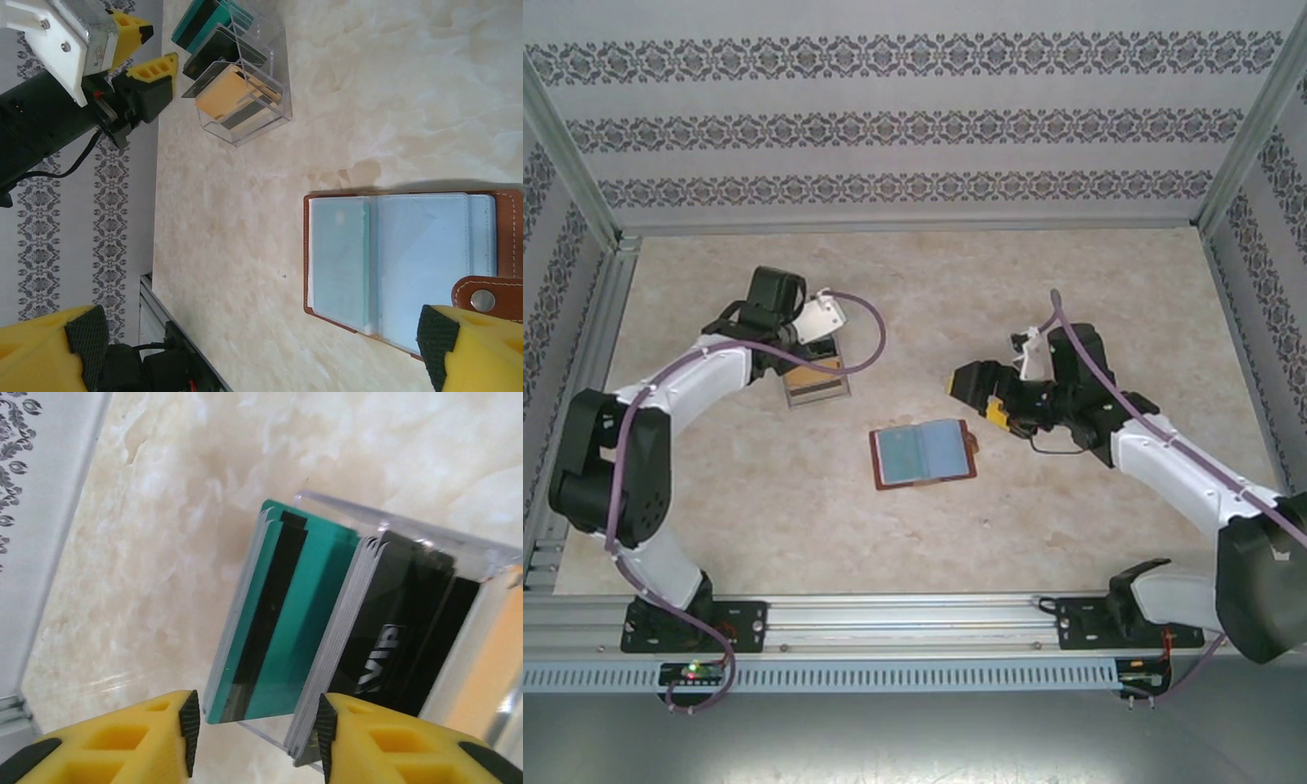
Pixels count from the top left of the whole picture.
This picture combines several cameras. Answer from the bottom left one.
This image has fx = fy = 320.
The black card at pixel (401, 636) sits 12.3 centimetres from the camera.
In the pointing direction, the distance still to close between the jaws and the teal card at pixel (281, 612) is 4.1 centimetres.
Aiming the tool tip at the teal card at pixel (281, 612) without moving forward requires 0.9 centimetres right and 0.8 centimetres up.
Getting the fingertips onto the tan-yellow card at pixel (490, 662) requires moving 7.4 centimetres right, 0.6 centimetres up and 1.3 centimetres forward.
The lateral offset of the black card at pixel (401, 636) from the gripper fingertips is 5.5 centimetres right.
